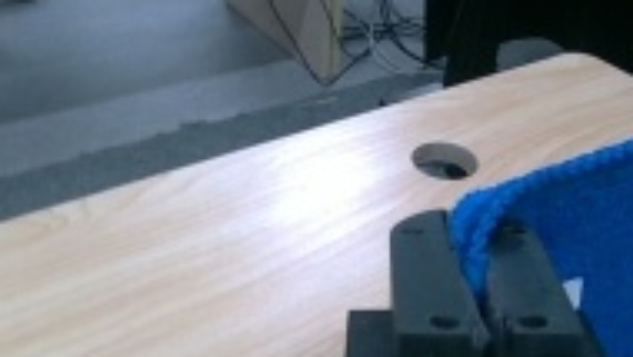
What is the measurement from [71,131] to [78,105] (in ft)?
0.361

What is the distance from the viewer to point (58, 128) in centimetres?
164.1

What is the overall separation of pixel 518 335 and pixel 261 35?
206.0 centimetres

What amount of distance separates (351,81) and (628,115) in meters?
1.303

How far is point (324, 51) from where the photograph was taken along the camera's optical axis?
185.9 cm

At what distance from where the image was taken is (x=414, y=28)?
6.855ft

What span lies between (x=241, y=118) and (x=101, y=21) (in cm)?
63.0

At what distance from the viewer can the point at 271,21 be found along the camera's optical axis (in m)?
2.028

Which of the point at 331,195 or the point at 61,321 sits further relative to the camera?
the point at 331,195

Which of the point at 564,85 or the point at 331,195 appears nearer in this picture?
the point at 331,195

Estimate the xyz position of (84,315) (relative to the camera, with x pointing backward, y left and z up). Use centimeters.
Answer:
(-39.5, 12.3, -7.4)

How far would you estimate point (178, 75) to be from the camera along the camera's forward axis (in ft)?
6.121

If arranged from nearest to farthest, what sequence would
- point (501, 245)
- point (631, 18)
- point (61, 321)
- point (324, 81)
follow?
point (501, 245) → point (61, 321) → point (631, 18) → point (324, 81)

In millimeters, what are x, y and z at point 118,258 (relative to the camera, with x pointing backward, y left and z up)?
(-432, 114, -47)

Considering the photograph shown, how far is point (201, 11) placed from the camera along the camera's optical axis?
2186 millimetres

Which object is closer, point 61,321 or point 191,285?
point 61,321

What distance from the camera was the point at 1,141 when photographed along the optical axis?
1.593 metres

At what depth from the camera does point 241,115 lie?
1723 mm

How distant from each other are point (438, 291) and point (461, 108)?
52.3 centimetres

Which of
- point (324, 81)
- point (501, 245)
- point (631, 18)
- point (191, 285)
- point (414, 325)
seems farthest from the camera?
point (324, 81)

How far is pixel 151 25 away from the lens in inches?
82.44

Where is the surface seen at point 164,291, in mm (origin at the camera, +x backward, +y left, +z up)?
(-411, 84, -64)

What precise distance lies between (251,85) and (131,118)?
314mm
